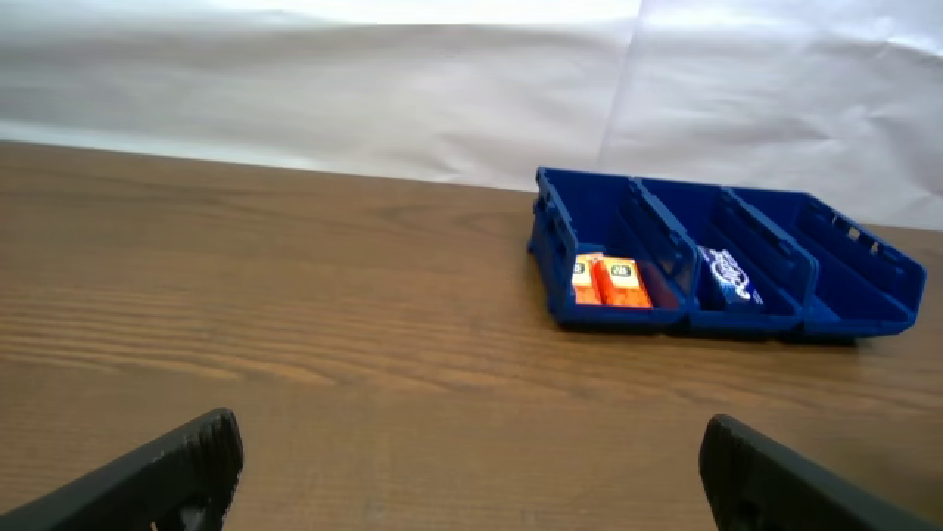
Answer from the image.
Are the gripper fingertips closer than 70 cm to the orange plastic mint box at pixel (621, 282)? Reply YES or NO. YES
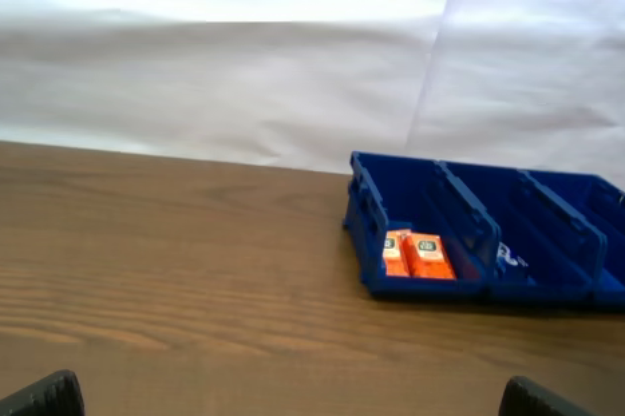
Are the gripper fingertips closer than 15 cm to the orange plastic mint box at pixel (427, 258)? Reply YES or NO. NO
